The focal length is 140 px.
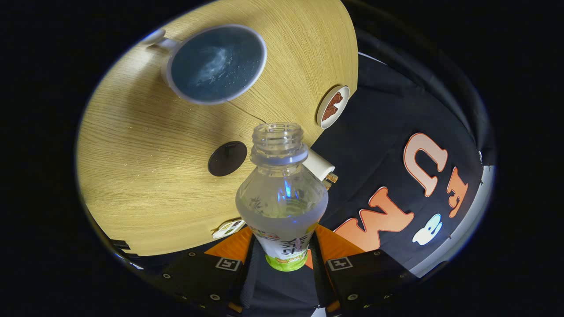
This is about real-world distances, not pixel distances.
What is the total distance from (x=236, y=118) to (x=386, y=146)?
2.123 ft

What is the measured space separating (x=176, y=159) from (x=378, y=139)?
0.743 m

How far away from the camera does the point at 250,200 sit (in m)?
0.083

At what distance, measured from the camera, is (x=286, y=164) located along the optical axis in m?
0.077

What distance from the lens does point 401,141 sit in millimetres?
532

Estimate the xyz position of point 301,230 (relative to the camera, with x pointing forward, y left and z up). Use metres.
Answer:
(0.082, -0.010, -0.048)

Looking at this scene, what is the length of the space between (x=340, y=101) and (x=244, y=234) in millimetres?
548

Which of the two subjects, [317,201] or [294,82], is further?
[294,82]

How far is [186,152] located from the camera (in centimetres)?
19.8

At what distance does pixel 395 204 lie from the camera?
1.621 ft

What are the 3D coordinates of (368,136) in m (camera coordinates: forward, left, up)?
(0.598, -0.394, 0.151)

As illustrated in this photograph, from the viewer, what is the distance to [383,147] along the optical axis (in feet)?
1.853

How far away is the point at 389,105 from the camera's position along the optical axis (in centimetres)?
57.2

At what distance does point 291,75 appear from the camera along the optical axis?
0.806ft

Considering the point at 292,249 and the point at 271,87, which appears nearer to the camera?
the point at 292,249

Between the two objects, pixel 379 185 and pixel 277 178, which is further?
pixel 379 185

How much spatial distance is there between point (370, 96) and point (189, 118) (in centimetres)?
83.9

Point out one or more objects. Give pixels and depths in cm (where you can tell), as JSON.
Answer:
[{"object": "bottle", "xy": [282, 198], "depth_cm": 7.9}, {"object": "table", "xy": [132, 154]}]
